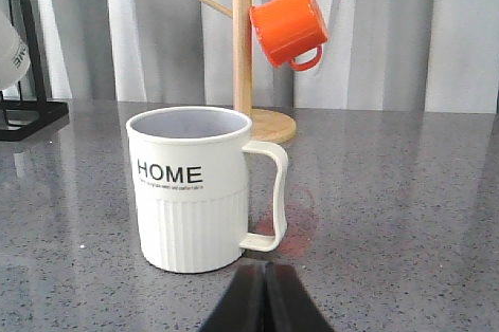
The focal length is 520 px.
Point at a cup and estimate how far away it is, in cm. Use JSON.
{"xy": [188, 149], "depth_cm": 31.1}
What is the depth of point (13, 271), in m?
0.355
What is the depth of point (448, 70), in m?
0.707
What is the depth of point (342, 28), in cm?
69.5
